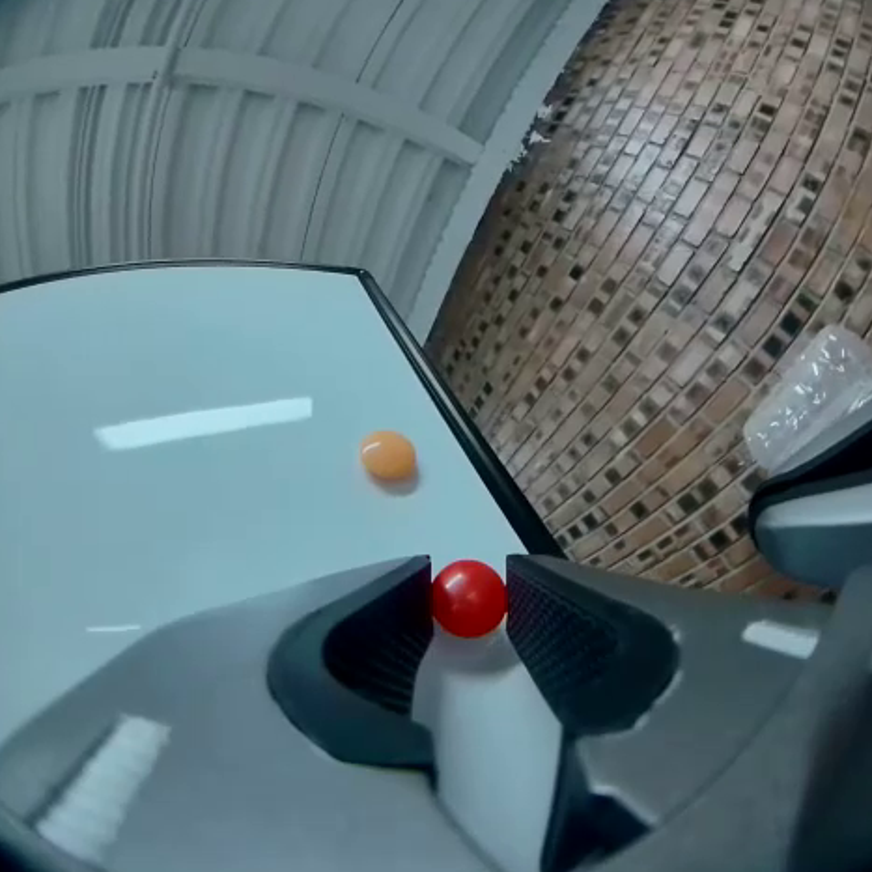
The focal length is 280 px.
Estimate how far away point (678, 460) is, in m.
0.583
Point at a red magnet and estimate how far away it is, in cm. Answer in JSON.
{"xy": [469, 605], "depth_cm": 9.6}
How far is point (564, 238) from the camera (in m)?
0.763
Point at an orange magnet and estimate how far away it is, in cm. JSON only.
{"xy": [391, 456], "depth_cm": 14.2}
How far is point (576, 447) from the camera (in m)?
0.807
